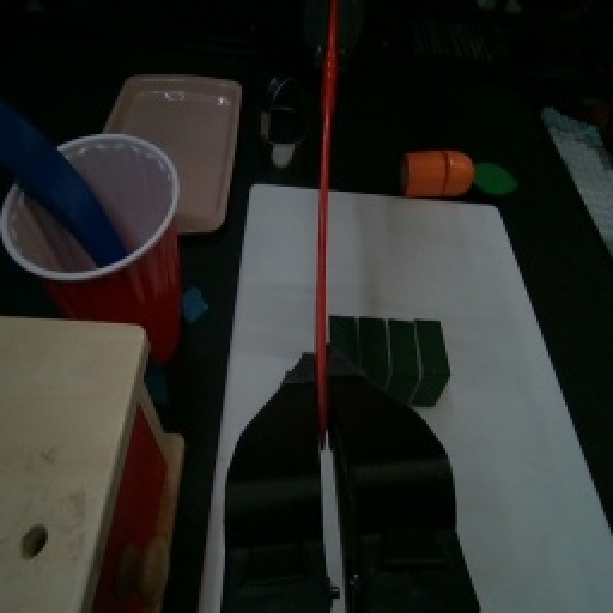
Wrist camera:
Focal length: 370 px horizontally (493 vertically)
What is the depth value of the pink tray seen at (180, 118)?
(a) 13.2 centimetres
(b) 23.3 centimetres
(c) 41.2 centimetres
(c) 41.2 centimetres
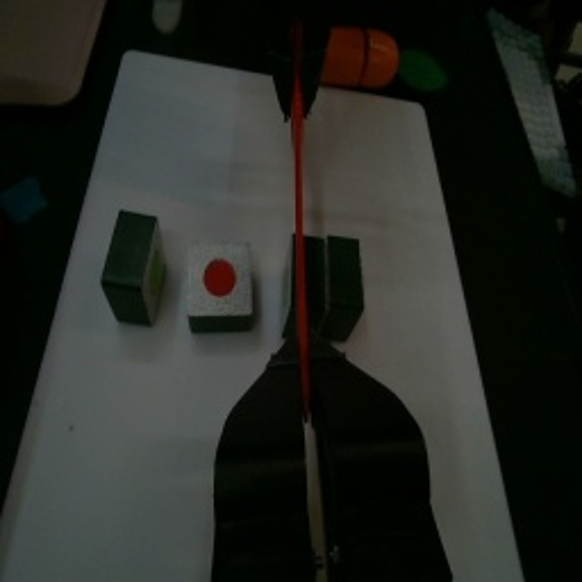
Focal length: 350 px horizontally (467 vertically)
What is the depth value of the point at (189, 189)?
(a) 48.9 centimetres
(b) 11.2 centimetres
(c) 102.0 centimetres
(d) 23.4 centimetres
(d) 23.4 centimetres
